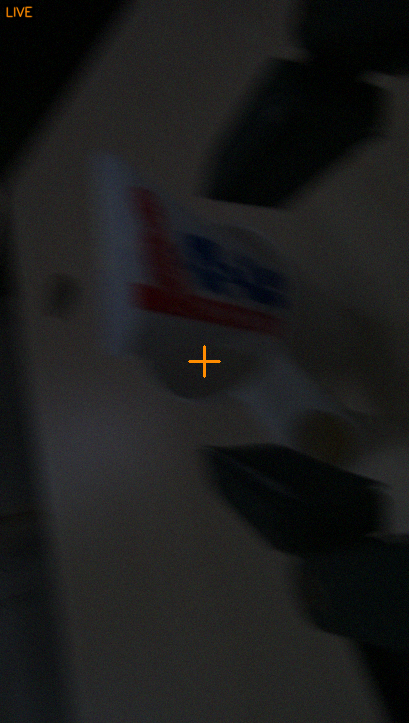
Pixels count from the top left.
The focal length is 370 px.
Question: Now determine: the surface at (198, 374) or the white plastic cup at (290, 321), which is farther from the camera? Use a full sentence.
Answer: Comparing the white plastic cup at (290, 321) and the surface at (198, 374), the more distant object is the surface at (198, 374).

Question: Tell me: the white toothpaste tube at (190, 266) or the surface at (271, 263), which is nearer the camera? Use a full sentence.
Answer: Between the white toothpaste tube at (190, 266) and the surface at (271, 263), the one more in the foreground is the white toothpaste tube at (190, 266).

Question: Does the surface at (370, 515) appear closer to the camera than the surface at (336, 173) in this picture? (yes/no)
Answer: yes

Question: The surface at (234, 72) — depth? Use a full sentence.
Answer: From where the picture was taken, the surface at (234, 72) is about 11.4in away.

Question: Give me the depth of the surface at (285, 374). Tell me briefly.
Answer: From the lens, the surface at (285, 374) is about 4.9in away.

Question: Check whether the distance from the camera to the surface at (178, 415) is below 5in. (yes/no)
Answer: no

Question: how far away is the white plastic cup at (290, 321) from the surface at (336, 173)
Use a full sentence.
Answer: The estimated distance from the white plastic cup at (290, 321) to the surface at (336, 173) is 5.9in.

